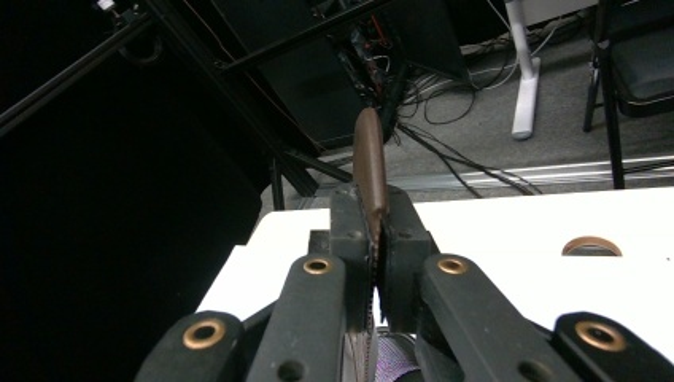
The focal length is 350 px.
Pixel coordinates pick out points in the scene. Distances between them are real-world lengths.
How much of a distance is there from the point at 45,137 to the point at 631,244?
131.1 centimetres

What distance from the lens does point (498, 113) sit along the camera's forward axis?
1499 mm

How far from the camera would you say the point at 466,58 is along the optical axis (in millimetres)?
1918

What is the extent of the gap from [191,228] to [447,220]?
3.846ft

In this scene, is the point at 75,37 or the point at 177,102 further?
the point at 177,102

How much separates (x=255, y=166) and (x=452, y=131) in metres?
0.938

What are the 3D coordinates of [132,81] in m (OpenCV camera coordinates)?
(-0.714, -0.380, 1.204)

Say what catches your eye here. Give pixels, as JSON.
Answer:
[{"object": "smooth brown barrel", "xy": [369, 164]}]

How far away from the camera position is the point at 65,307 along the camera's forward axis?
1005 millimetres

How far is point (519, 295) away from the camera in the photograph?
13.18 inches

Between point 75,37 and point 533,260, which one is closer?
point 533,260

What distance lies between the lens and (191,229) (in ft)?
4.522

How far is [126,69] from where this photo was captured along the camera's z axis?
1.188 meters

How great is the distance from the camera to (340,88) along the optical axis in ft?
5.207

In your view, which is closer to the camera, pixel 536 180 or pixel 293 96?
pixel 536 180

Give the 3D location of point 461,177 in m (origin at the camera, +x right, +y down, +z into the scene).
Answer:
(0.496, -0.051, 1.364)

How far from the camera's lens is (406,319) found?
8.4cm

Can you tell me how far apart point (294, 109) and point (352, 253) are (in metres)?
1.671
